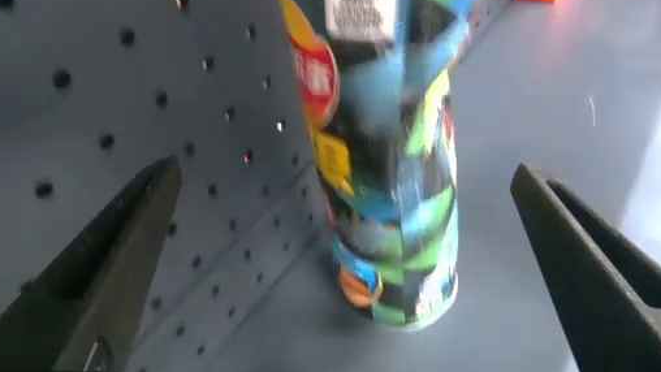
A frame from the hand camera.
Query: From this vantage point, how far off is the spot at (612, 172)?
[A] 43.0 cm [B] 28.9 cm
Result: B
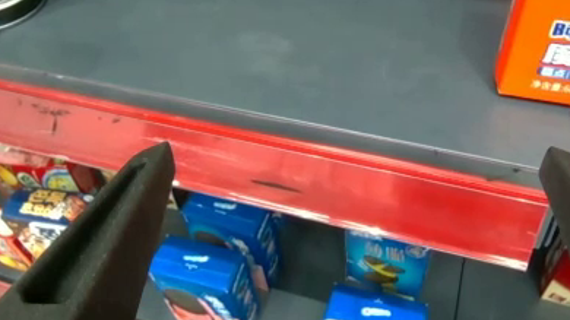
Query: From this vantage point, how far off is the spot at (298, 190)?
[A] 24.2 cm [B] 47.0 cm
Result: A
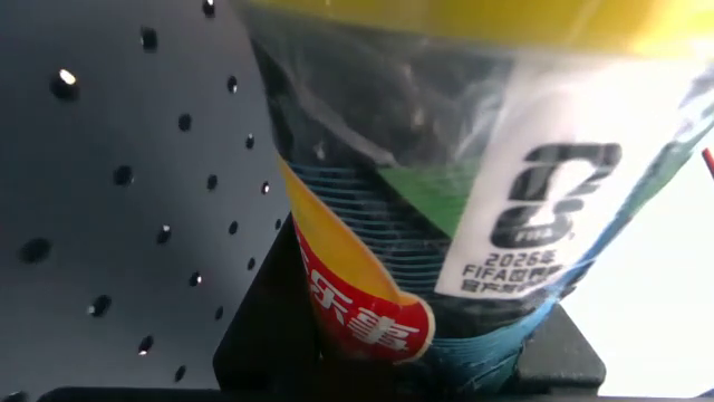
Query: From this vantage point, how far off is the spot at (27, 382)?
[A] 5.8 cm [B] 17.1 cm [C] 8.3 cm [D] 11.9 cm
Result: C
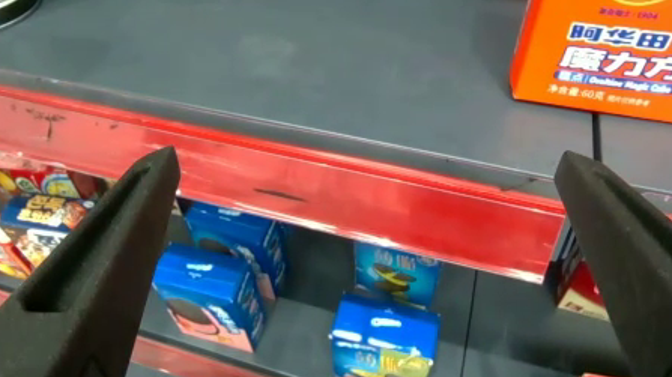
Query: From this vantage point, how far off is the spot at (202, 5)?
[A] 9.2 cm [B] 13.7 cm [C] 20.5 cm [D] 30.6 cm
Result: D
